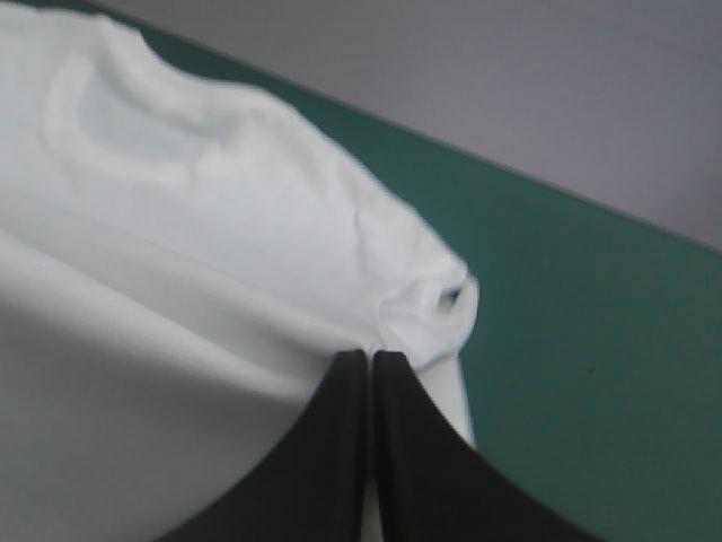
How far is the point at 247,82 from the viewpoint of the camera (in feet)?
1.57

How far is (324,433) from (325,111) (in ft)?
1.35

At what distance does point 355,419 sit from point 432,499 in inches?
0.99

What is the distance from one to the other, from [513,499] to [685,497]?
0.35 meters

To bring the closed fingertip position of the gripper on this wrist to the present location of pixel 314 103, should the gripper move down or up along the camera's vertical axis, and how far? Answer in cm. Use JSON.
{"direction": "up", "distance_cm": 15.2}

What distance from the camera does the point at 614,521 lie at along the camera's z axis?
33.0 cm

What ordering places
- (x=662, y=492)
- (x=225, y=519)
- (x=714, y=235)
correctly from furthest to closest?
(x=714, y=235)
(x=662, y=492)
(x=225, y=519)

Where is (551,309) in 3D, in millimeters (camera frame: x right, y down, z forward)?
(136, 47, 400)

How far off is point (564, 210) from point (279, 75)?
0.27m

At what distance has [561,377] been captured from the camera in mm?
373

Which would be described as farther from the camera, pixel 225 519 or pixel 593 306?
pixel 593 306

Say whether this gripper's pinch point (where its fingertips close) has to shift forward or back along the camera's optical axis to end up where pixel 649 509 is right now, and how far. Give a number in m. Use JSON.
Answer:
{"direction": "forward", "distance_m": 0.214}

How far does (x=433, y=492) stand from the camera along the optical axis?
0.07m

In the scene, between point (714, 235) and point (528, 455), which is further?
point (714, 235)

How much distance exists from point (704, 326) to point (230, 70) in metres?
0.42

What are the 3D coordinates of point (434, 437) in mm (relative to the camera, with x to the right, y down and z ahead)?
(11, 29, 83)

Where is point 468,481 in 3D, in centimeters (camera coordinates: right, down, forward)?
(1.4, 3.0, 7.2)

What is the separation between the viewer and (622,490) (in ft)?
1.11

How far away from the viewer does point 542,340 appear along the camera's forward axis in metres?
0.39

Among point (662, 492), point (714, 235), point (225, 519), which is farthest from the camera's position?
point (714, 235)

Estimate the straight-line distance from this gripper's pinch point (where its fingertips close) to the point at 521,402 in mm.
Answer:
268

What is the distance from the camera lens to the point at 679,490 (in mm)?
345

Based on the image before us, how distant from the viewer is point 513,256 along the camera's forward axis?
0.42 metres

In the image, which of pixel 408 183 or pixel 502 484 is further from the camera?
pixel 408 183

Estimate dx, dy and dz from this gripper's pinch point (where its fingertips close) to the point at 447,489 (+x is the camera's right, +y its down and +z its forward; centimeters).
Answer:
(0.9, -0.2, -5.3)

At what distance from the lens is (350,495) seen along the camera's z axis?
0.07m

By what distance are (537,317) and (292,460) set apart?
345 millimetres
